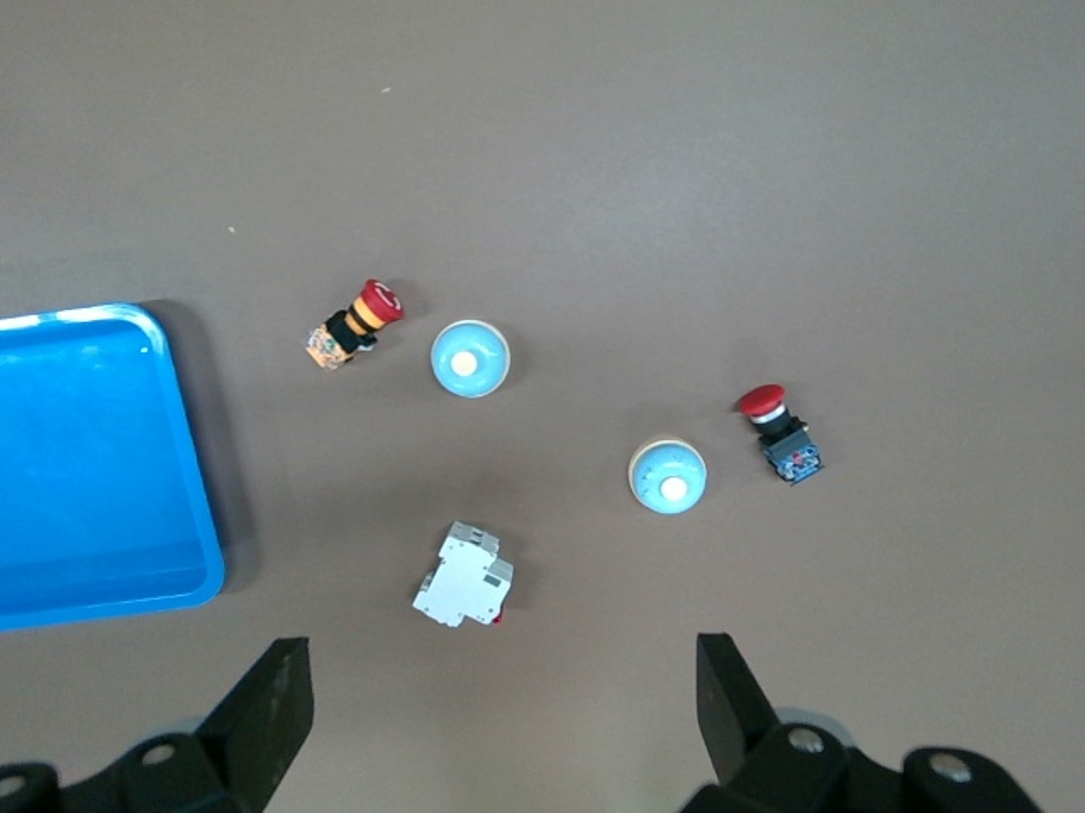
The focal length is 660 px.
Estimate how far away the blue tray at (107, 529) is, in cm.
57.2
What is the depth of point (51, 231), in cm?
53.2
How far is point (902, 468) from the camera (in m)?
0.553
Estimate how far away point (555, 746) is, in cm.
62.1
